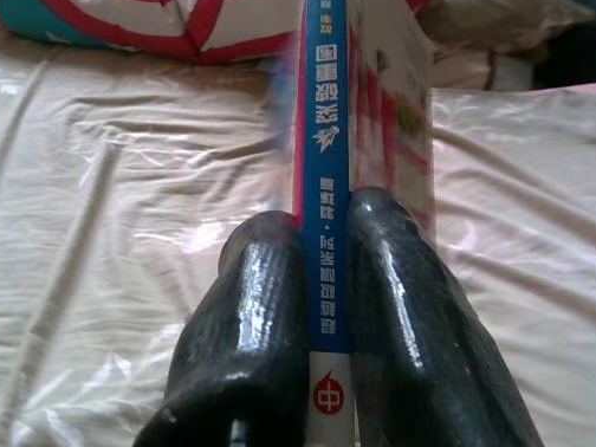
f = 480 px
### Judge whether point (240, 196) lies more than 18 inches away from the camera.
yes

### Which is farther away in this picture, point (202, 47) or point (455, 241)? Tell me briefly.
It's point (202, 47).

### Please tell me the depth of point (266, 278) as seen from the camera. Tell me briefly.
Around 2.7 inches.

### From this vantage point, how far off is point (157, 397)? Tell me briefly.
16.4 inches from the camera.

